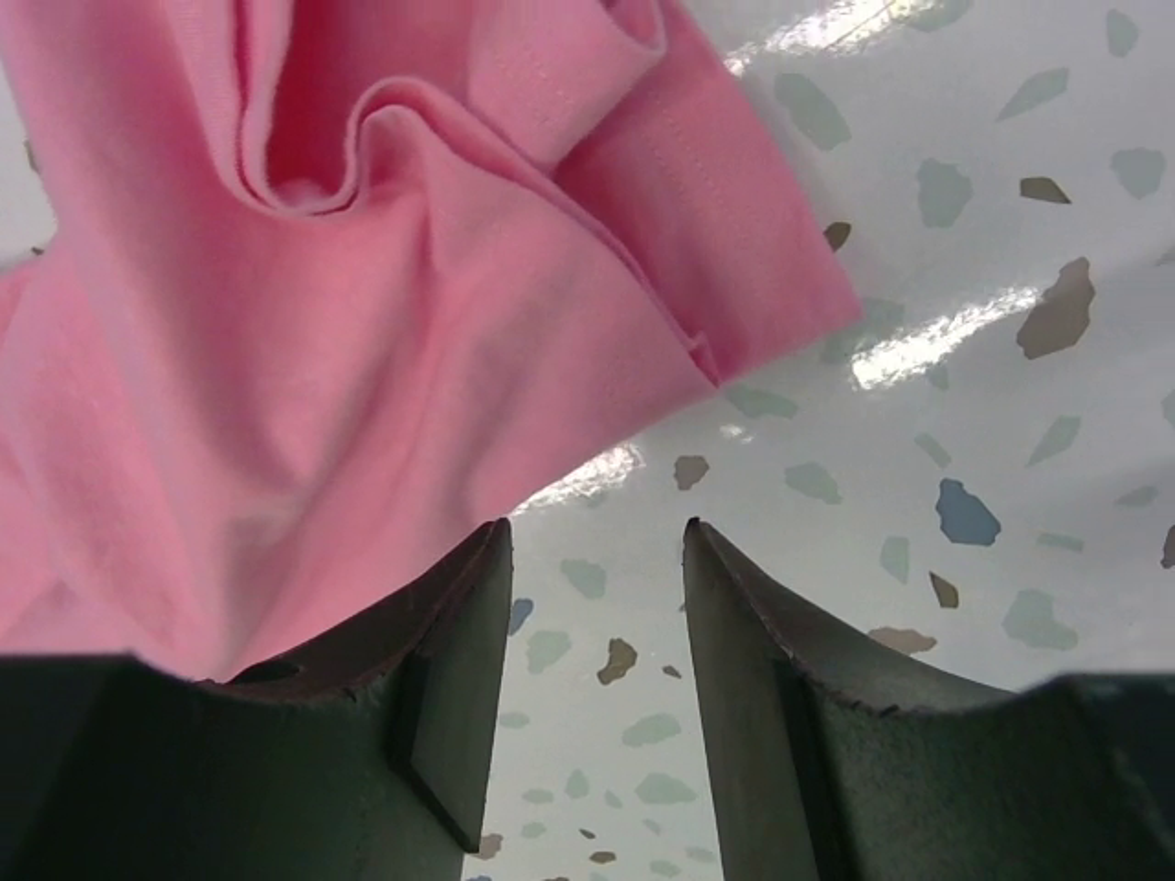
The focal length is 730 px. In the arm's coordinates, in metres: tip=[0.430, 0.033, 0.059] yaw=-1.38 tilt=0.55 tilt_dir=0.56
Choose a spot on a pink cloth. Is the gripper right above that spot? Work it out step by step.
Pink cloth: pixel (390, 257)
Going straight down, the gripper lands at: (636, 455)
Error right in the picture: about -0.052 m
Error up in the picture: about 0.053 m
Picture right, in the arm's axes = (cos(yaw), sin(yaw)) = (cos(-1.38), sin(-1.38)) = (0.190, -0.982)
Picture up, in the arm's axes = (-sin(yaw), cos(yaw)) = (0.982, 0.190)
Move = error right * picture right + error up * picture up = -0.052 * (0.190, -0.982) + 0.053 * (0.982, 0.190) = (0.042, 0.061) m
Target = tip + move = (0.430, 0.033) + (0.042, 0.061) = (0.472, 0.094) m
Distance to move = sqrt(0.042^2 + 0.061^2) = 0.074 m
Lined up (within 0.02 m)? 0.074 >= 0.02, so no
